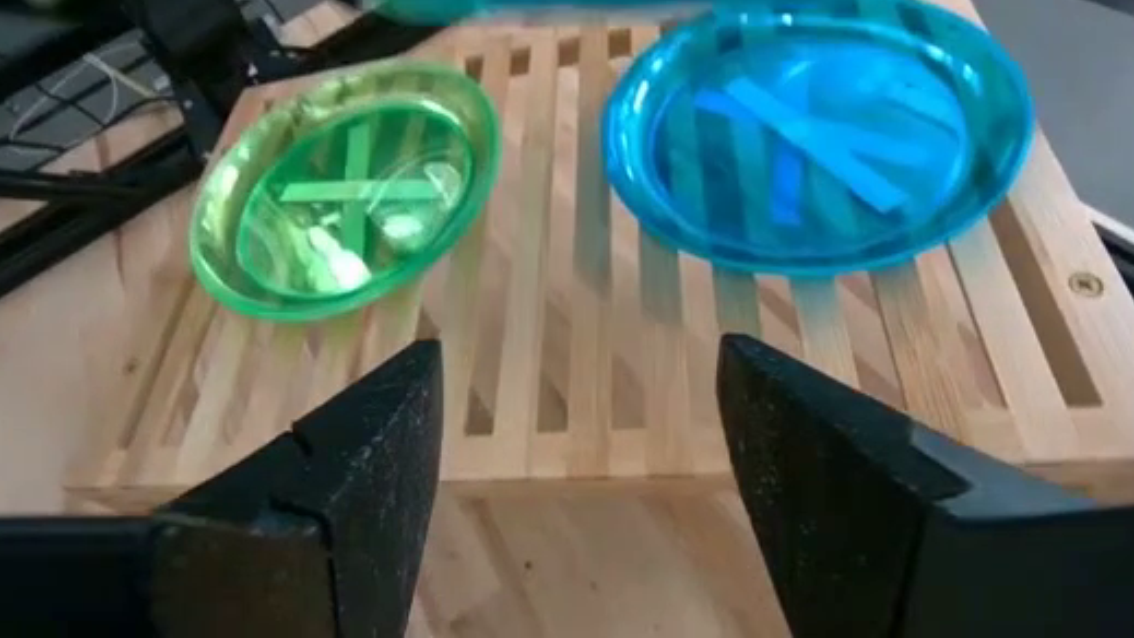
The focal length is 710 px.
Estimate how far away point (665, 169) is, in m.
0.306
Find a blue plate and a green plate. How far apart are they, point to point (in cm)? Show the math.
Blue plate: pixel (820, 125), depth: about 29.4 cm
Green plate: pixel (344, 191), depth: about 35.4 cm
Gap across the image: about 21.4 cm
Depth gap = 35.4 - 29.4 = 6.0 cm
Straight-line distance = sqrt(gap across the image^2 + depth gap^2) = sqrt(21.4^2 + 6.0^2) = 22.2 cm
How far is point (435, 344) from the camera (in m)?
0.110
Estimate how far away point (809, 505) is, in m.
0.078
